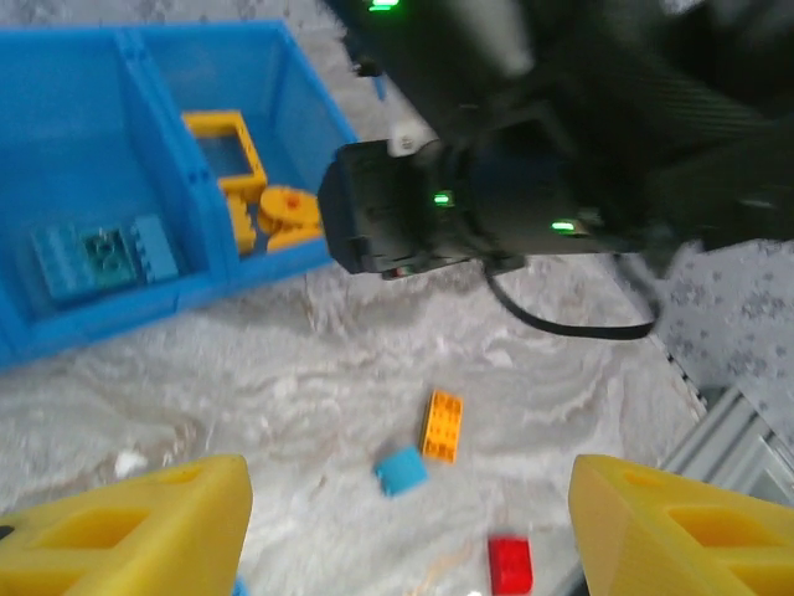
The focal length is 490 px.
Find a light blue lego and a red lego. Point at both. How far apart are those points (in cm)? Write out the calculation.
Light blue lego: at (401, 472), depth ≈ 41.4 cm
Red lego: at (511, 576), depth ≈ 41.3 cm
Difference across the image ≈ 13.0 cm
Depth difference = 41.4 - 41.3 = 0.1 cm
Straight-line distance = √(difference across the image² + depth difference²) = √(13.0² + 0.1²) = 13.0 cm
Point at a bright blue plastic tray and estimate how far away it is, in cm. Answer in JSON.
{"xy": [101, 154], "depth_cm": 47.2}
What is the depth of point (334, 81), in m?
0.647
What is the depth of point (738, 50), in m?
0.108
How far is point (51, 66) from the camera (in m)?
0.401
